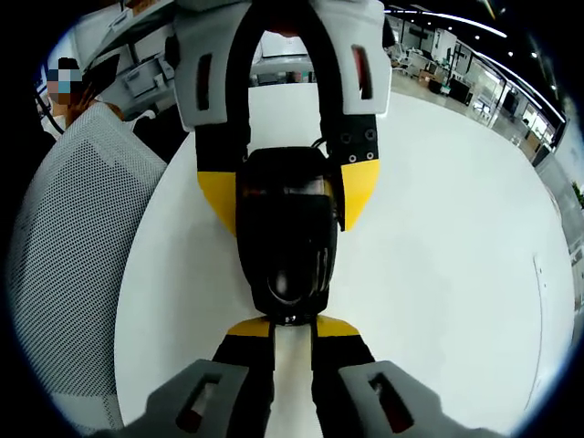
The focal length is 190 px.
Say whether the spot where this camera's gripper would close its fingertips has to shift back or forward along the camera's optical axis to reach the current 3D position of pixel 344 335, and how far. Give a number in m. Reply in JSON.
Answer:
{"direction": "back", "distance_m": 0.047}

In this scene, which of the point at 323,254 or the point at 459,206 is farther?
the point at 459,206

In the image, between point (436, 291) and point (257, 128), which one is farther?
point (257, 128)

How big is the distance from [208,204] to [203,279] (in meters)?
0.076

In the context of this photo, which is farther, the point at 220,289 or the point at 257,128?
the point at 257,128

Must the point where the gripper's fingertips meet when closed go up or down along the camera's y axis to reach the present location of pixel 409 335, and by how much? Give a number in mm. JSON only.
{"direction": "down", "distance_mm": 21}

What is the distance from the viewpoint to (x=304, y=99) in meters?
0.299

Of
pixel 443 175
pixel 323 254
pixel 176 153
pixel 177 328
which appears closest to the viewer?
pixel 323 254

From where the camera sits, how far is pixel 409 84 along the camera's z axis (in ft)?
8.553

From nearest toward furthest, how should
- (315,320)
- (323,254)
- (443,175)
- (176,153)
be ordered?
1. (323,254)
2. (315,320)
3. (443,175)
4. (176,153)

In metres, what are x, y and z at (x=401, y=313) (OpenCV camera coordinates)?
(0.082, 0.067, 0.120)

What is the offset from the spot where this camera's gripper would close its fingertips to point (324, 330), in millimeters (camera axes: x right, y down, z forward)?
(11, -10, -41)

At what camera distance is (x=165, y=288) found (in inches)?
5.34

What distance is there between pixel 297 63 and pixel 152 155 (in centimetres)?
77.7

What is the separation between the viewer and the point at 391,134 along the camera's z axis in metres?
0.235

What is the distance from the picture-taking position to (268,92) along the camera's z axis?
0.326 meters

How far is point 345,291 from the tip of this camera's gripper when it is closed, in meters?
0.037

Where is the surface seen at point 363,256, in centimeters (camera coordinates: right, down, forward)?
(5.5, 2.5, 14.6)

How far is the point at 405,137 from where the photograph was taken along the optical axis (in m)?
0.234

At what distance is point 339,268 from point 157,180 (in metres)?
0.260

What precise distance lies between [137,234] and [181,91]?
0.180m

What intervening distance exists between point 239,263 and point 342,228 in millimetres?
84

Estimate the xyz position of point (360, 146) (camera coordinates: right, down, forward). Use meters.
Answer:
(0.031, -0.038, 0.082)

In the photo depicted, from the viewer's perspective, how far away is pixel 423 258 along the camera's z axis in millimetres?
141

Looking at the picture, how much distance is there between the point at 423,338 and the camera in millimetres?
107

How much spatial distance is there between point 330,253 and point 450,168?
0.847ft

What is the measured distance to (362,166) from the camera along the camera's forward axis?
87 mm
